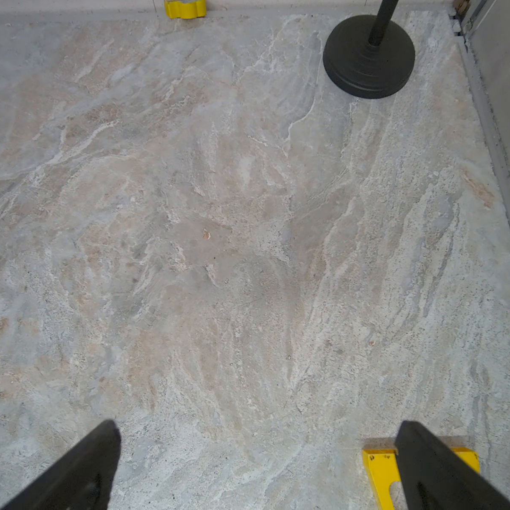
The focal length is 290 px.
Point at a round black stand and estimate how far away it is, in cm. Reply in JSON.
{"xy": [367, 48], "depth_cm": 36.9}
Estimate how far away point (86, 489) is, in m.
0.076
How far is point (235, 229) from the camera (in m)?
0.319
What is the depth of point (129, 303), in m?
0.296
